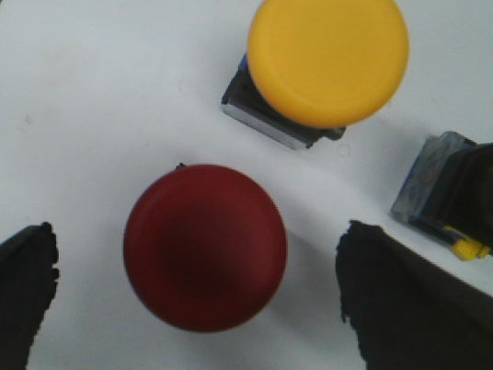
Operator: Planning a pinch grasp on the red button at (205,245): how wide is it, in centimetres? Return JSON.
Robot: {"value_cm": 4}
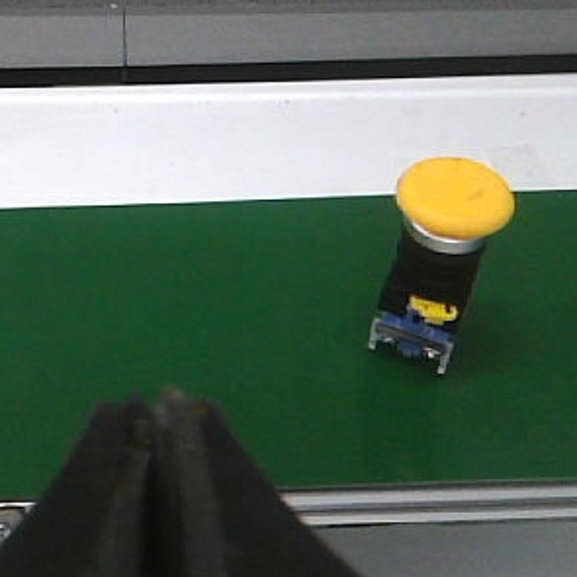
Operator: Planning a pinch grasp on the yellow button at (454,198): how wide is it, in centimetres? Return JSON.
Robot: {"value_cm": 4}
